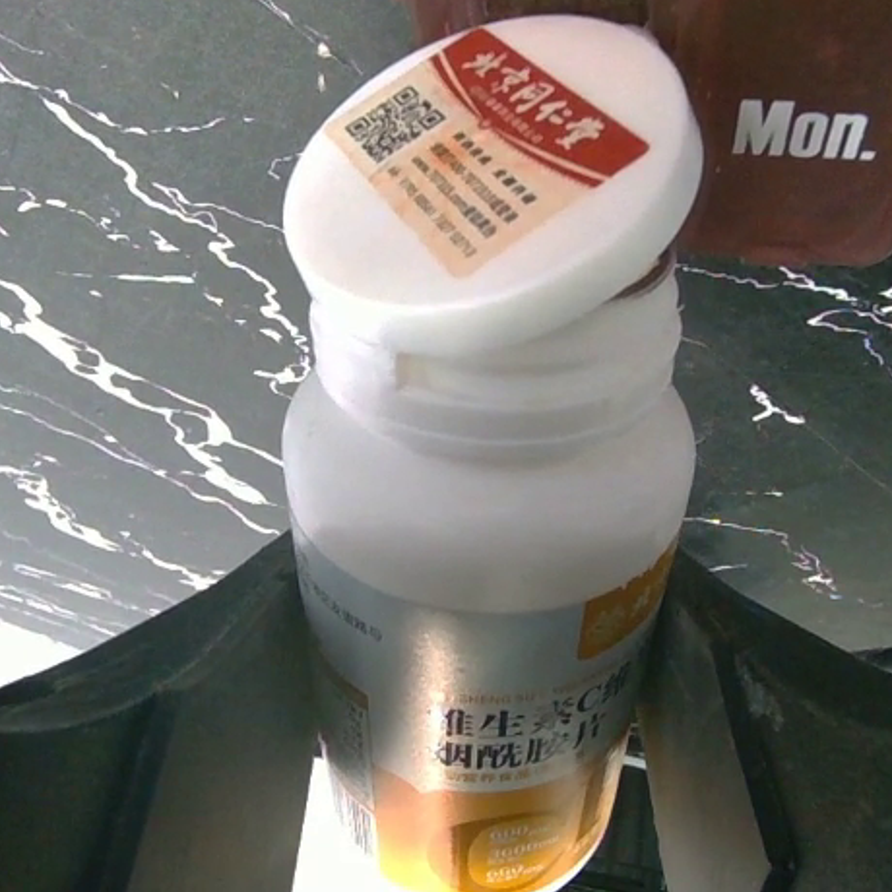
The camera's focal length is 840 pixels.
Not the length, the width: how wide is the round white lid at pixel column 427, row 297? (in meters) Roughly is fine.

0.04 meters

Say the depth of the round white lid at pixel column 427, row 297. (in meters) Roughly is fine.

0.07 meters

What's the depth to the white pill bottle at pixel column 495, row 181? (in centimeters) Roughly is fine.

8 centimeters

